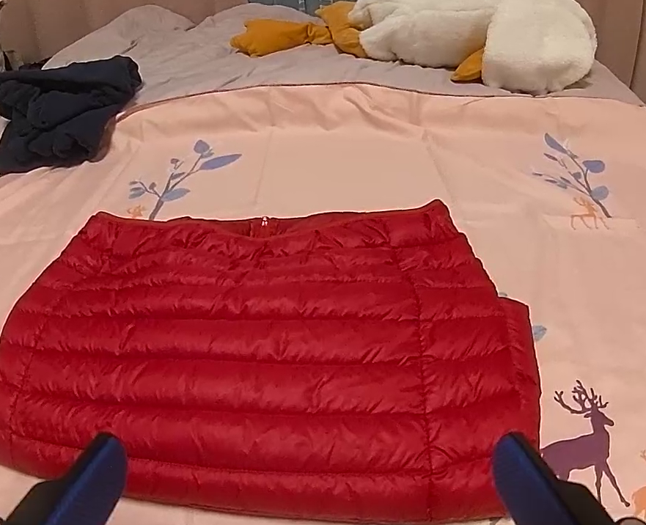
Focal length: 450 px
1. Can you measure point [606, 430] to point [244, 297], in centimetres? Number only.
30.7
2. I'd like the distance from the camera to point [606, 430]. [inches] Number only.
11.6
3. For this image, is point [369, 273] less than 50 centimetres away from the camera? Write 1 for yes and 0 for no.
1
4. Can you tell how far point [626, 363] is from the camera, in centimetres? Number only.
34.3
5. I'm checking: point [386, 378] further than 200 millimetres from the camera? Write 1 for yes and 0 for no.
1
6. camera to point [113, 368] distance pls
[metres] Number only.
0.279
